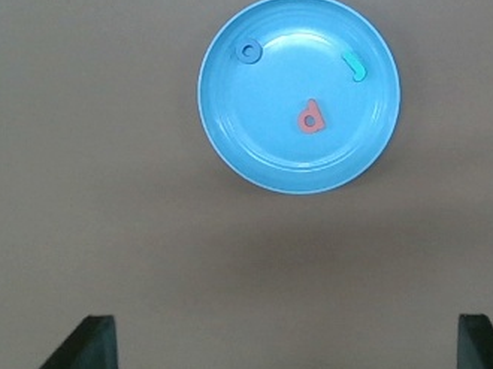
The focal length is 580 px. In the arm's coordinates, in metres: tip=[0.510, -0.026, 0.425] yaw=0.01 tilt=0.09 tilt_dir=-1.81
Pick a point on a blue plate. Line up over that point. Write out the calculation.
Blue plate: pixel (299, 85)
Going straight down, the gripper lands at: (325, 94)
Offset right in the image: about -0.026 m
Offset up in the image: about 0.009 m
Image right, in the arm's axes = (cos(yaw), sin(yaw)) = (cos(0.01), sin(0.01)) = (1.000, 0.010)
Image up, in the arm's axes = (-sin(yaw), cos(yaw)) = (-0.010, 1.000)
Move = offset right * image right + offset up * image up = -0.026 * (1.000, 0.010) + 0.009 * (-0.010, 1.000) = (-0.026, 0.009) m
New position = tip + move = (0.510, -0.026) + (-0.026, 0.009) = (0.484, -0.017) m
Length of the move = sqrt((-0.026)^2 + 0.009^2) = 0.028 m
Lined up to begin with (within 0.02 m)? 0.028 >= 0.02, so no
